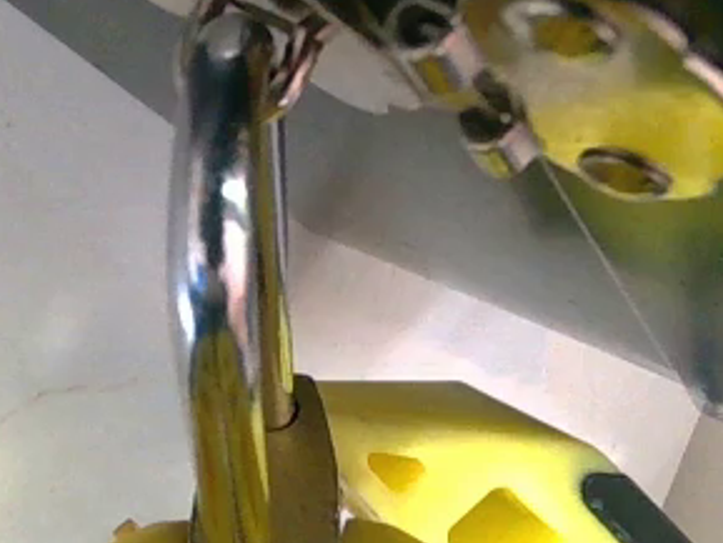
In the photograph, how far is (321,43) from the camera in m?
0.07

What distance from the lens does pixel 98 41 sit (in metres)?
0.11

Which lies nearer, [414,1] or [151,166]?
[414,1]

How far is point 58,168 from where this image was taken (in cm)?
12.4

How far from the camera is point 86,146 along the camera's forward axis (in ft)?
0.41

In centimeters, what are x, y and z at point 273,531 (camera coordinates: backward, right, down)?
(-7.9, -0.7, 2.1)

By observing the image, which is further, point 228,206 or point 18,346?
point 18,346

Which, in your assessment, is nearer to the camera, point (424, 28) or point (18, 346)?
point (424, 28)

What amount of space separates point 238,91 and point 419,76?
1.8 cm

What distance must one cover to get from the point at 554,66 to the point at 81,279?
87 millimetres

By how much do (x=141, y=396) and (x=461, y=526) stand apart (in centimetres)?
5.9

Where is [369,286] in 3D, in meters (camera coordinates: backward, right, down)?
(-0.205, 0.001, 0.003)

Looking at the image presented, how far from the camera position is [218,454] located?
6.8 cm

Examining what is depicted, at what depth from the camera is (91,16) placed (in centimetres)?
10.0

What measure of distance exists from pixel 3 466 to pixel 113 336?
0.02m

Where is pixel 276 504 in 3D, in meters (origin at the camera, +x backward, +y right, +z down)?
(-0.081, -0.007, 0.019)

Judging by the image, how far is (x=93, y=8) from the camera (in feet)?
0.32

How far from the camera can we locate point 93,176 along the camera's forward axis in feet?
0.43

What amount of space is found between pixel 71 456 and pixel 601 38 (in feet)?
0.37

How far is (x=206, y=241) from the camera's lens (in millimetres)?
62

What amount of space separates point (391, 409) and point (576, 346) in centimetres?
23.4
